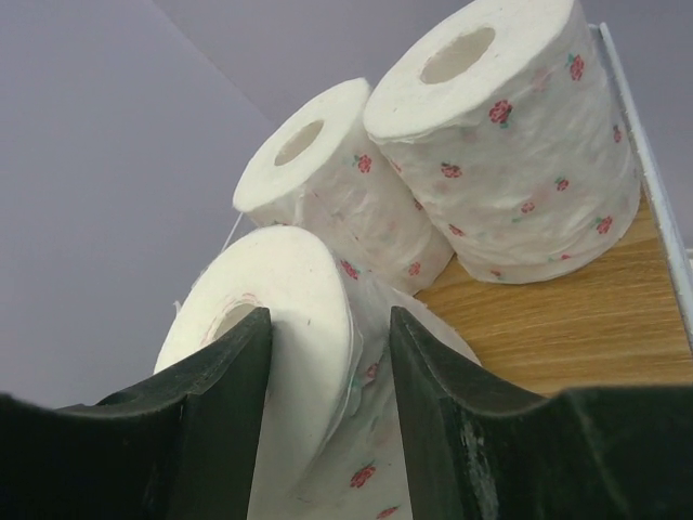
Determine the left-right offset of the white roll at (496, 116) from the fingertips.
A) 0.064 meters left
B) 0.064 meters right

B

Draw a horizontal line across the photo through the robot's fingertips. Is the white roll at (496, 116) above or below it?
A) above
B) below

A

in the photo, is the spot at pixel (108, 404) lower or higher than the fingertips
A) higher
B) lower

B

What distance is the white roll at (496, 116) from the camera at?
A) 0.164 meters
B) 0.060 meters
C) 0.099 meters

A

